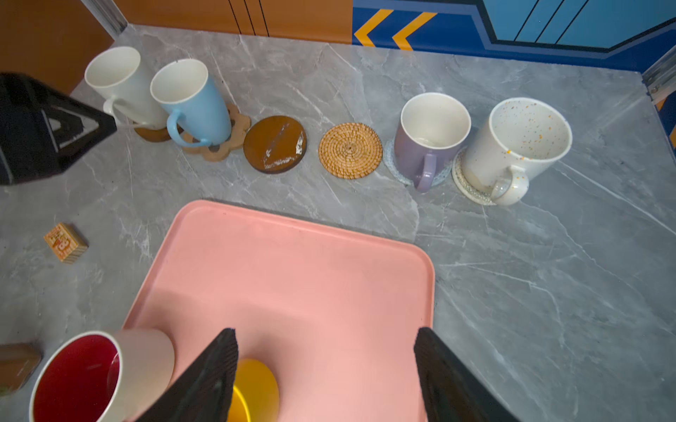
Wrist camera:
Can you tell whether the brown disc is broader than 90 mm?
Yes.
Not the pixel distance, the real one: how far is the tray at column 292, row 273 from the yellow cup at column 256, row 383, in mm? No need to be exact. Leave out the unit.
123
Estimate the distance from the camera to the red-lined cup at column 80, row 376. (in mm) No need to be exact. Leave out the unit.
257
